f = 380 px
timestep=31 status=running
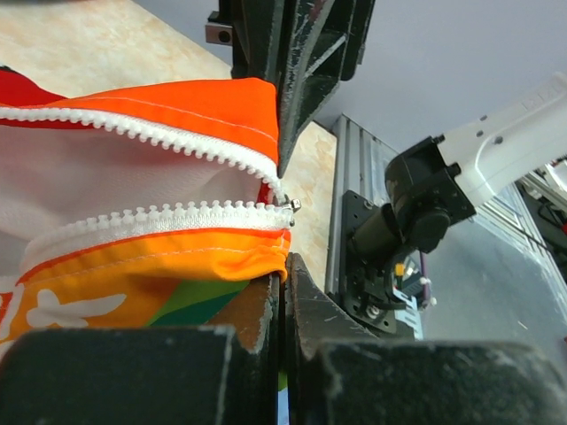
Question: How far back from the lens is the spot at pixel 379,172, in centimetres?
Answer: about 63.1 cm

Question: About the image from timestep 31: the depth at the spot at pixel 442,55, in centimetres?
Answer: about 60.3 cm

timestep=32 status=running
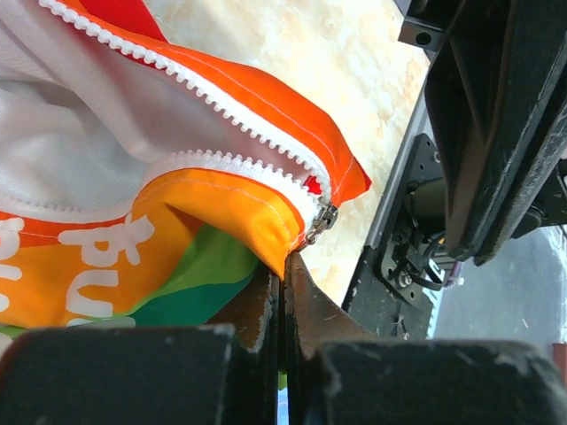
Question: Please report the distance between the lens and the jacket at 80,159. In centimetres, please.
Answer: about 17.9 cm

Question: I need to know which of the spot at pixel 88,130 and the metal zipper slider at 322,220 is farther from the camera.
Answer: the spot at pixel 88,130

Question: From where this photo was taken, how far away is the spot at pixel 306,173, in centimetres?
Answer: about 12.8 cm

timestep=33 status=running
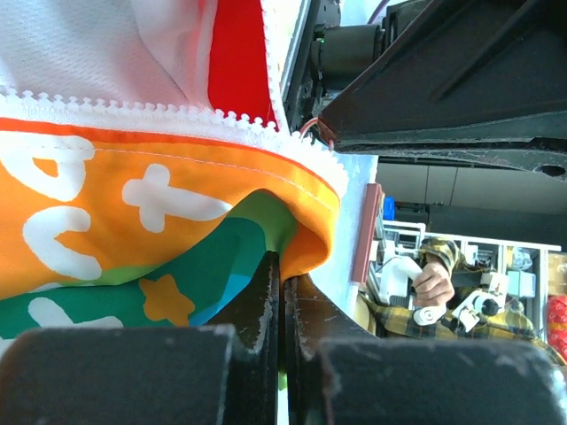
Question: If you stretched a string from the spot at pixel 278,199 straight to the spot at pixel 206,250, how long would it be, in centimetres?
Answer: about 3.5 cm

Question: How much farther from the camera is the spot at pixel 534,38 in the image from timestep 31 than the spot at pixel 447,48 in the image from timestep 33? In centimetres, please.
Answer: 44.0 cm

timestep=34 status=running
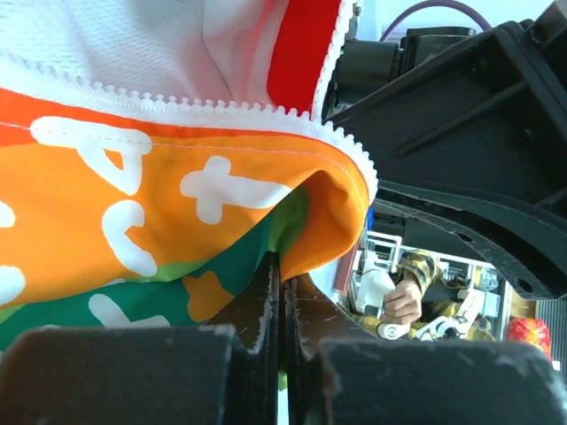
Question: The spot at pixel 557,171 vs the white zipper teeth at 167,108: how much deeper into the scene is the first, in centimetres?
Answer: about 3.1 cm

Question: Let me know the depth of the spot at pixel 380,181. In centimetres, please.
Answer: about 13.8 cm

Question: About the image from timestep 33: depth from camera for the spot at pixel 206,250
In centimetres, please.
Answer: about 13.3 cm

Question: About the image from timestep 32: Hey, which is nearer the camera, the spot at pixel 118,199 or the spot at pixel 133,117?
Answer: the spot at pixel 133,117

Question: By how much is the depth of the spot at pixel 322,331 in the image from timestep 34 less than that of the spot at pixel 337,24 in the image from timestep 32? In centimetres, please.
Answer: 31.3 cm

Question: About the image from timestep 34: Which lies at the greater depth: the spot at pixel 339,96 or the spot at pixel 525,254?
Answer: the spot at pixel 339,96

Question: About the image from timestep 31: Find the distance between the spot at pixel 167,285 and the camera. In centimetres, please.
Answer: about 10.9 cm

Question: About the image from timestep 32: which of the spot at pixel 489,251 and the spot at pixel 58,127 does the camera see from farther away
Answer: the spot at pixel 58,127

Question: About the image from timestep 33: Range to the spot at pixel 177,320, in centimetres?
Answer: about 12.6 cm

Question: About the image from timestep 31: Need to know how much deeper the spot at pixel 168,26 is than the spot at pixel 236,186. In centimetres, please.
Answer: about 43.5 cm

